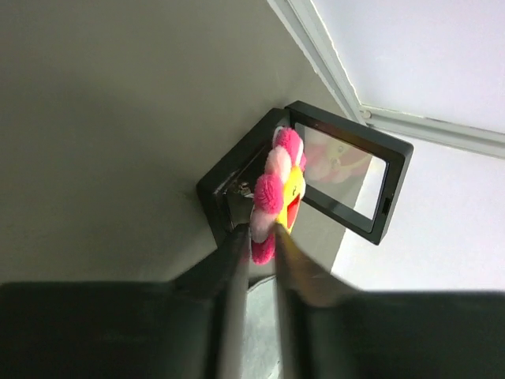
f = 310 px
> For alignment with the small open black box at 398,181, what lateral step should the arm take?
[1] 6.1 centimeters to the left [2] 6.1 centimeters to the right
2
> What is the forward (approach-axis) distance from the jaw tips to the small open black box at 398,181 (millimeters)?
8 millimeters
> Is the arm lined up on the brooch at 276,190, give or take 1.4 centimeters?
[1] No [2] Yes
1
